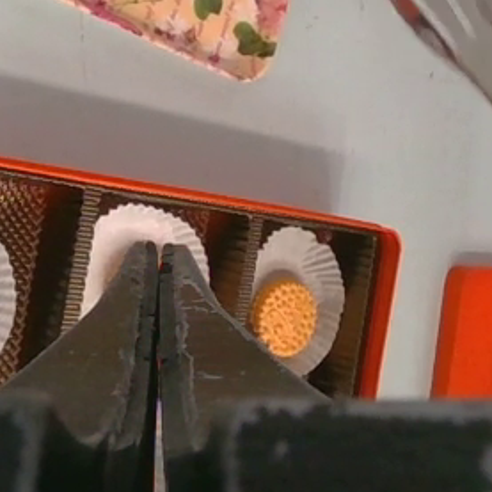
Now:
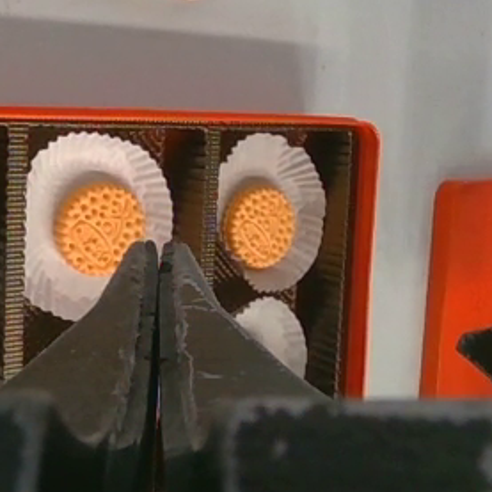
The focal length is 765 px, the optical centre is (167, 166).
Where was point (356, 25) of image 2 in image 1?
[384, 116]
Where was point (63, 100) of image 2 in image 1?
[123, 172]
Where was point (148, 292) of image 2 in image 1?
on the gripper
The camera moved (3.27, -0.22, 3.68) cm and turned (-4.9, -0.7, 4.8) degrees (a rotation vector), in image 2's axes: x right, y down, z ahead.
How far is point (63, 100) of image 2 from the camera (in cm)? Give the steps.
In image 1: (123, 172)
Lens distortion: small
Without the rotation = (123, 172) rotated by (4.9, 0.7, -4.8) degrees = (130, 110)
Parallax in x = 130 - 63 = 67 px
Pixels from centre = 130 - 167 = -37 px
Depth = (focal length × move right - pixels from centre × move ahead) / parallax = (765 × 3.27 - (-37) × 3.68) / 67 = (2501.55 - (-136.16)) / 67 = 2637.71 / 67 = 39.4 cm
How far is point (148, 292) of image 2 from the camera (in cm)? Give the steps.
In image 1: it moves with the camera, so can't triangulate
Depth by eye ≈ 11.4 cm
